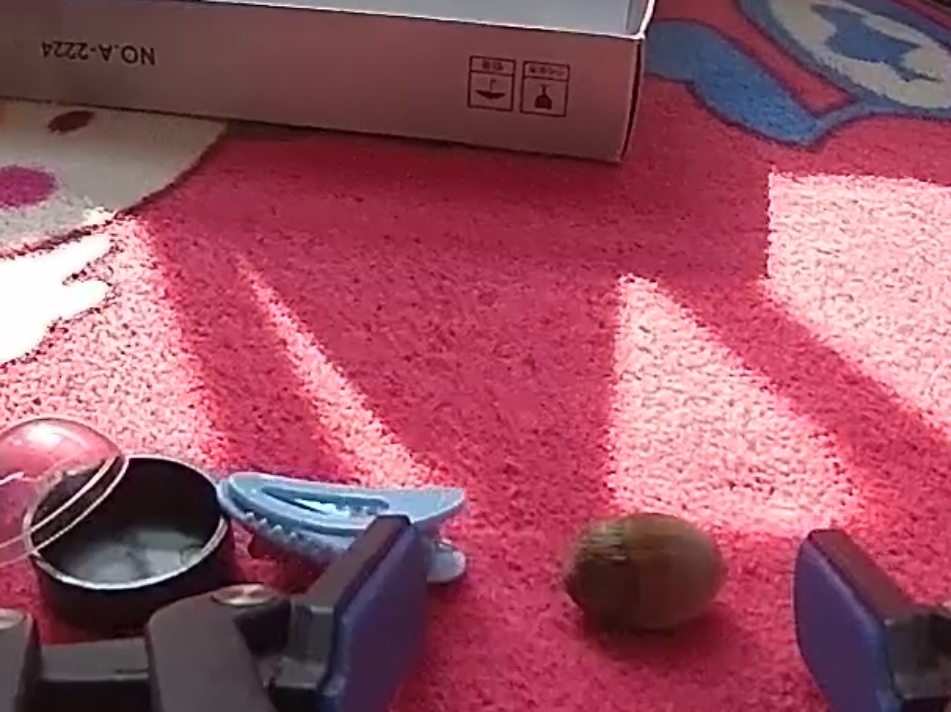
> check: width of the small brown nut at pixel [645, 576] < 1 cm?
no
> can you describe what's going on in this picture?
a gripper with purple pads is open over a bright pink patterned rug, with a brown roundish object sitting between its jaws. some other small items lie off to the left, and a box sits at the back. sunlight falls across the rug in bright patches.
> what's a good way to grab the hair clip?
gently, around its plastic body
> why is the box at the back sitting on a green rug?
the rug under the box is actually mostly pink, not green.
